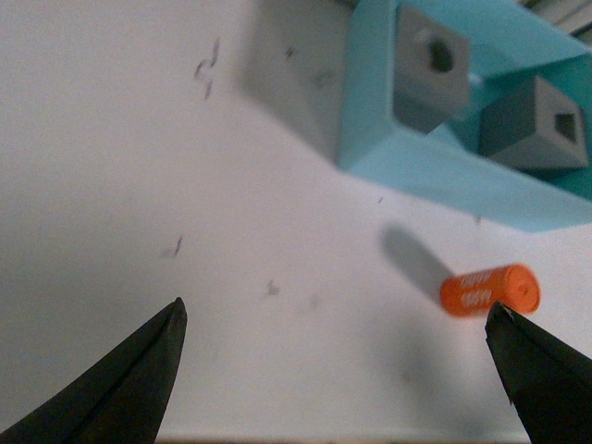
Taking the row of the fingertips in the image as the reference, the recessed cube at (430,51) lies above it.
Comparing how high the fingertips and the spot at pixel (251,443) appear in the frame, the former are higher.
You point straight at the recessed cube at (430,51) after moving 5.3 in right and 1.5 in up.
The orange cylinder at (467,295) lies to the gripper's right.
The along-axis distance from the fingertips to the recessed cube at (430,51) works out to 13.7 in.
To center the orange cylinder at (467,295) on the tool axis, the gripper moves 6.4 in right and 6.7 in down.
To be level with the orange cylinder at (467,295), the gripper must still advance 8.0 in.
